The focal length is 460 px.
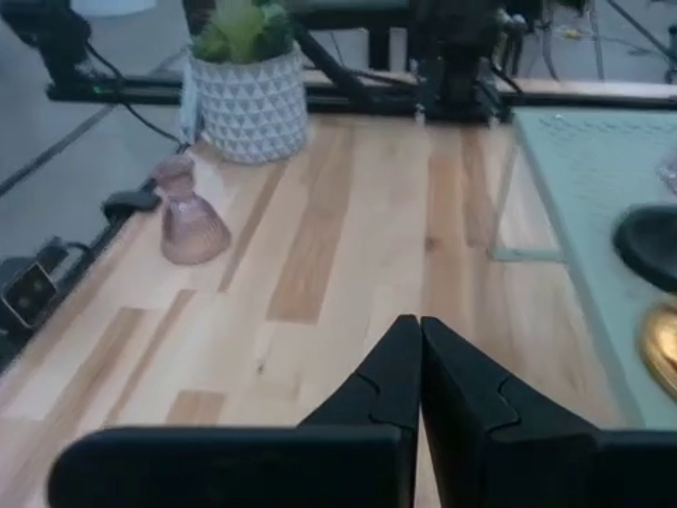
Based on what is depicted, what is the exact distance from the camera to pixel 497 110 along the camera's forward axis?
645mm

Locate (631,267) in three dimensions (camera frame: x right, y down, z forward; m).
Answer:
(0.144, 0.007, 0.213)

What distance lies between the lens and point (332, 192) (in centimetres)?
53.9

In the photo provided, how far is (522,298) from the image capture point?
0.401 m

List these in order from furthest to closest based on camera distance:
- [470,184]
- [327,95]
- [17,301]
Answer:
[327,95], [470,184], [17,301]

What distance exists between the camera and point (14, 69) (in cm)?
326.5

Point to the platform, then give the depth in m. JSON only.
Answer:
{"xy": [574, 209], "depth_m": 0.250}

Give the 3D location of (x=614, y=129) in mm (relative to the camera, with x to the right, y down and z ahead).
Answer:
(202, -91, 318)

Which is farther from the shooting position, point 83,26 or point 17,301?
point 83,26

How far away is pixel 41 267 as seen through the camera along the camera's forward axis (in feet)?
1.320

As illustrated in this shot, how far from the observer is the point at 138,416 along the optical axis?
337 millimetres

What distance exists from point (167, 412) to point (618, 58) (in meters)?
3.684

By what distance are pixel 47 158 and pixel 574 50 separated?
132.00 inches

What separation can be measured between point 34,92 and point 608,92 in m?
3.314

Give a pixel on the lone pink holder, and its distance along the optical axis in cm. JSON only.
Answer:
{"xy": [185, 220], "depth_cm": 44.5}

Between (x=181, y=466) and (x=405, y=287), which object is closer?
(x=181, y=466)

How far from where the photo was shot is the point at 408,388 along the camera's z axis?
6.8 cm

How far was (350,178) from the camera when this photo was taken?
56.1cm

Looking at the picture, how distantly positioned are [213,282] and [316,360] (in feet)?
0.441
